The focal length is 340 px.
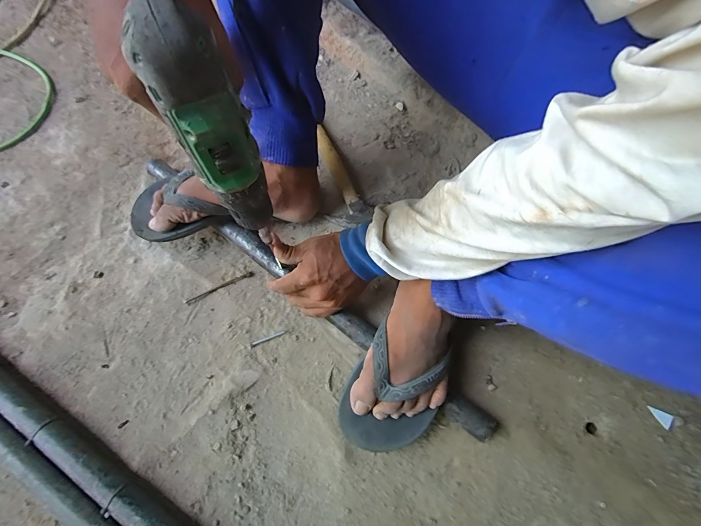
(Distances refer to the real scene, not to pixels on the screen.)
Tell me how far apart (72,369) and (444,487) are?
1.592 ft

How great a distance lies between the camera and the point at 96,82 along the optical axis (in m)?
0.63

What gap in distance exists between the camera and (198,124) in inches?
7.74

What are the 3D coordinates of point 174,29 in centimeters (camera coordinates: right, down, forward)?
(-8.5, -11.3, 16.2)

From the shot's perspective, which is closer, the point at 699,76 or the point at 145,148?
the point at 699,76

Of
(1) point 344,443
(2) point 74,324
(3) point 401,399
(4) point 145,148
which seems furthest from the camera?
(4) point 145,148

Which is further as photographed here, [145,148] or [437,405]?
[145,148]

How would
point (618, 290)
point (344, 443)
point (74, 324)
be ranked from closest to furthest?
1. point (618, 290)
2. point (344, 443)
3. point (74, 324)

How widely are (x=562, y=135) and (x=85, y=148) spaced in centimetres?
66.1

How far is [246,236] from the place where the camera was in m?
0.47

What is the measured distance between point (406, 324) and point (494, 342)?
6.66 inches

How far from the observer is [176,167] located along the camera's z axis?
55.3cm

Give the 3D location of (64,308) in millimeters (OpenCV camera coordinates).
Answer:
(-392, 62, 460)

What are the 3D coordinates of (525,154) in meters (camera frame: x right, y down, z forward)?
(0.116, -0.071, 0.222)

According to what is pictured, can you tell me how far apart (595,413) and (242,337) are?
46.8 cm

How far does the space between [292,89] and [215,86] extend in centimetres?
21.5

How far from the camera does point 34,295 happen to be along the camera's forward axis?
1.521 ft

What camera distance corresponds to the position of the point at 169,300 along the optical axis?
0.46m

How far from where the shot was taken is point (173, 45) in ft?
0.54

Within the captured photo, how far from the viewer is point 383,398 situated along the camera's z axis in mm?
364

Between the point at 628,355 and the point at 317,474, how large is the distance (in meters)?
0.34

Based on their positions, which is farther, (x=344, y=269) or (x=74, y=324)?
(x=74, y=324)

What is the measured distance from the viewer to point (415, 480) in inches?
15.48
